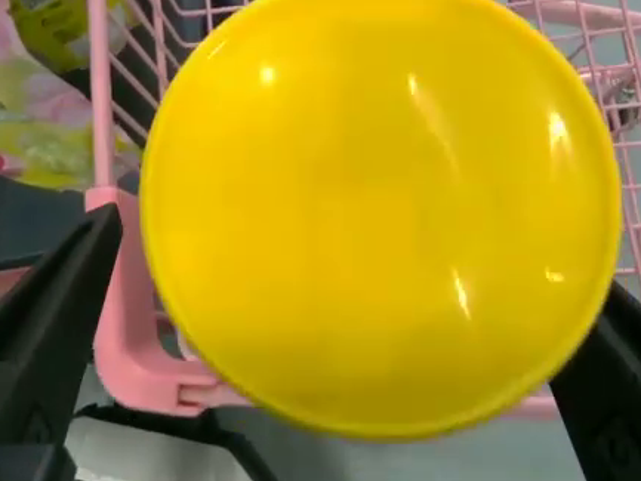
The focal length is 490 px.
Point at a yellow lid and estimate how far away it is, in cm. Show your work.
Location: (379, 175)
Edges: (141, 204), (618, 204)
Size in pixels = 618 - 141 = 477 px
True size ≈ 6.4 cm
Distance = focal length * true size / size in pixels = 490 * 6.4 / 477 = 6.6 cm
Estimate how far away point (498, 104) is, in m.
0.07
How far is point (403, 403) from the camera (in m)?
0.06
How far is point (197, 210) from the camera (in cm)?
6.5
